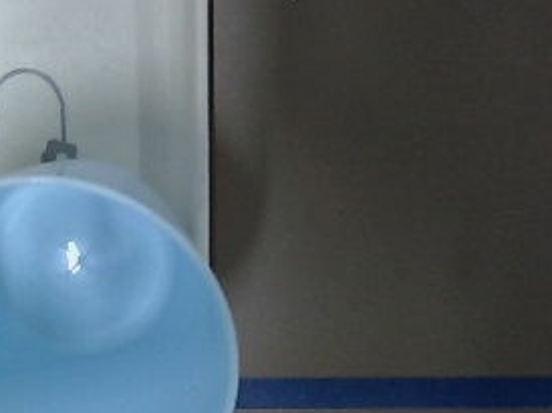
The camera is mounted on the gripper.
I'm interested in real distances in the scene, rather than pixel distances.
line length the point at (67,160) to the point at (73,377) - 59 millimetres
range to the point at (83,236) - 255 millimetres
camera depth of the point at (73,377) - 243 millimetres
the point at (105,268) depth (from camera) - 258 millimetres
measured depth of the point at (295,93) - 258 millimetres
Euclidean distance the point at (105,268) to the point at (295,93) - 71 millimetres
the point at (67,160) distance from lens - 252 millimetres
